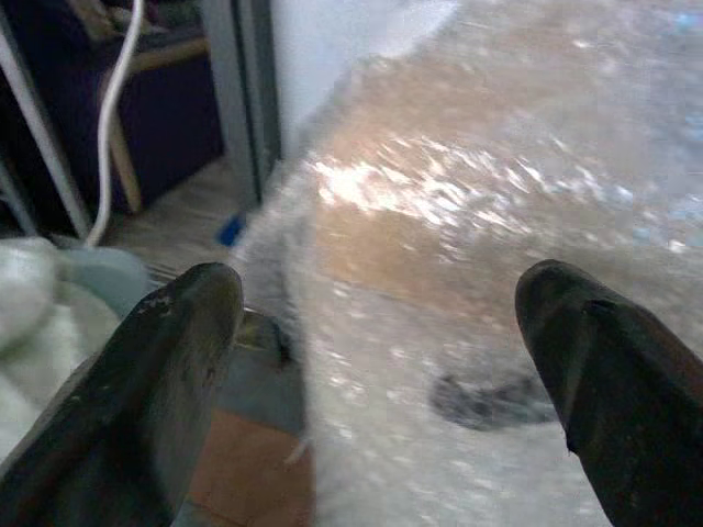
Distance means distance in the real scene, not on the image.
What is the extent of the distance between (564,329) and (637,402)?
0.070 feet

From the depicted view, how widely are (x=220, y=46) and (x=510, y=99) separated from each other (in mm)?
609

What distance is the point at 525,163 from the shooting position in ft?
0.346

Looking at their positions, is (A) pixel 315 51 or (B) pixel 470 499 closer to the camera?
(B) pixel 470 499

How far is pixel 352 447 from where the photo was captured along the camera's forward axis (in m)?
0.176

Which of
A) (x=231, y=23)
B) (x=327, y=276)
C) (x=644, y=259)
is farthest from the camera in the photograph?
(x=231, y=23)

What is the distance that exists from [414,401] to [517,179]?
81 mm

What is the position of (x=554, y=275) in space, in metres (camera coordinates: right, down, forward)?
(0.043, 0.003, 0.096)

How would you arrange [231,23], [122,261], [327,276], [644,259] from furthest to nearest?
[231,23] → [122,261] → [327,276] → [644,259]

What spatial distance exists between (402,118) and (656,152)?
0.195ft

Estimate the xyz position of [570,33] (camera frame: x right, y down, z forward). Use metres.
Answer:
(0.058, -0.062, 0.119)

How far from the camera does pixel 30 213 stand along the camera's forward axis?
1094 mm

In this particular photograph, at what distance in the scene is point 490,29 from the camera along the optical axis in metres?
0.127

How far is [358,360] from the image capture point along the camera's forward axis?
0.507 feet

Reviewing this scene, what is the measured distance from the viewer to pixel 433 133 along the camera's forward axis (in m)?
0.114

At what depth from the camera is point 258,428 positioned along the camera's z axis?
888mm

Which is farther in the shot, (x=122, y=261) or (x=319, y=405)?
(x=122, y=261)

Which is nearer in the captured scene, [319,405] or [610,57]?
[610,57]

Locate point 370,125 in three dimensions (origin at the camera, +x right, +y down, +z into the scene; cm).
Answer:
(0.4, -3.7, 12.1)

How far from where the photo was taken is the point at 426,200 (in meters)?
0.116

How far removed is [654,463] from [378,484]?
133mm

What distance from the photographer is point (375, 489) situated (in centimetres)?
17.8

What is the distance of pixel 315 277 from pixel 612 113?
94 mm
